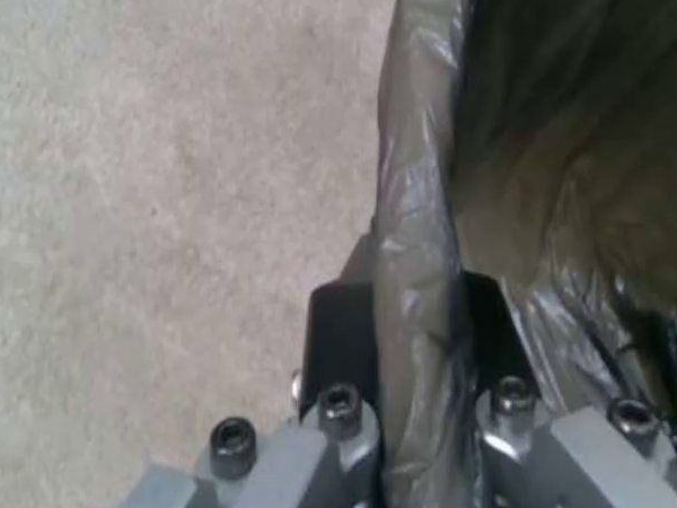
estimated depth of the surface at x=56, y=373 (centimeters) ... 29.7
the surface at x=295, y=287 distance to camera (centimeters) ... 32.9
Distance (the surface at x=361, y=31, the surface at x=116, y=97) (centimeters) ... 16.8
farther from lens, the surface at x=361, y=31 or the surface at x=94, y=301 ... surface at x=361, y=31
